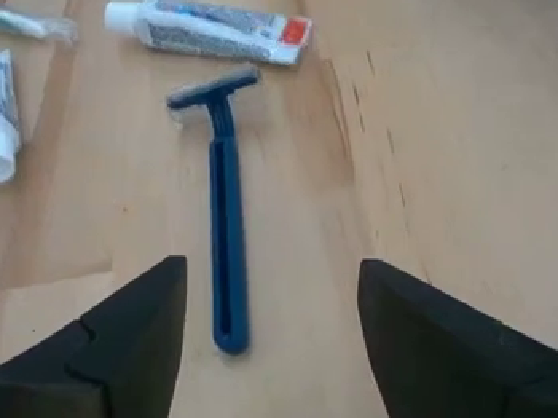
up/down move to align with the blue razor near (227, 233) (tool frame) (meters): down 0.023
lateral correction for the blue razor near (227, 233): left
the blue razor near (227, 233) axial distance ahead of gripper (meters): 0.068
